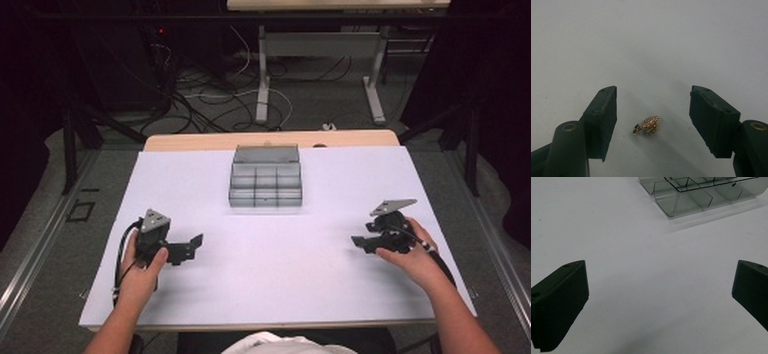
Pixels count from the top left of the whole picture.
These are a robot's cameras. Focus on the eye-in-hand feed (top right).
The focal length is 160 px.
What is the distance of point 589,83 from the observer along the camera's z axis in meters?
0.134

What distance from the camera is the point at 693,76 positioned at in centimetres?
14.1

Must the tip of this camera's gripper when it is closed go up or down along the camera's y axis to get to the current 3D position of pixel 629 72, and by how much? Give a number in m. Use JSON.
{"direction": "up", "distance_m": 0.020}

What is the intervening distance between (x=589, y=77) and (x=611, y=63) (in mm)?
23

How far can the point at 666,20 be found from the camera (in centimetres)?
16.4

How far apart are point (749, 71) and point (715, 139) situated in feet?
0.326

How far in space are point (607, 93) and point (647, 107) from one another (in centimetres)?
4.9

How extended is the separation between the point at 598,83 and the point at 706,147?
0.321ft

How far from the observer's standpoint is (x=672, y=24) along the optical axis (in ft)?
0.532

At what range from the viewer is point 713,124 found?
0.075 metres

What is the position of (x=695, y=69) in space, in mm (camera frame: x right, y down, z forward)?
(40, -17, 144)

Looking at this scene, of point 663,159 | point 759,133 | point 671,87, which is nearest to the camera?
point 759,133

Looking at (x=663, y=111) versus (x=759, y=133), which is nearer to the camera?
(x=759, y=133)

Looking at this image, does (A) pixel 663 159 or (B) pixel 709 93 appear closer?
(B) pixel 709 93

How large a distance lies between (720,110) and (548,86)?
0.131 metres

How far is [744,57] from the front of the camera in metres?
0.150

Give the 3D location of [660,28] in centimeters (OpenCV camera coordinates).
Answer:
(1.0, -6.0, 16.0)

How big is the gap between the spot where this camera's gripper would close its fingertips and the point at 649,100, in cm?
1.8

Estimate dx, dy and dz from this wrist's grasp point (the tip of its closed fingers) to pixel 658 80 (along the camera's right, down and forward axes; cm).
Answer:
(0.6, -1.4, 2.5)

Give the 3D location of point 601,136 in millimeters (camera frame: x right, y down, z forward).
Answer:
(-20, 20, 67)

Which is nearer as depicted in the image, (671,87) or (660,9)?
(671,87)

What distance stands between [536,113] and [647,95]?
9.0cm

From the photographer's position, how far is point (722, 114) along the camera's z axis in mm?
70

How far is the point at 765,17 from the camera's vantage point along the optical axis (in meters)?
0.170

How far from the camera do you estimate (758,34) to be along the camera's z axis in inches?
6.35

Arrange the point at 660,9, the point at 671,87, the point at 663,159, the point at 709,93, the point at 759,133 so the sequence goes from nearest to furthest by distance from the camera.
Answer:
the point at 759,133 → the point at 709,93 → the point at 663,159 → the point at 671,87 → the point at 660,9

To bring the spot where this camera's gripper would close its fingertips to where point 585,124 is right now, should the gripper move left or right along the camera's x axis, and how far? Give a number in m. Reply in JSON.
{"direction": "left", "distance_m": 0.029}
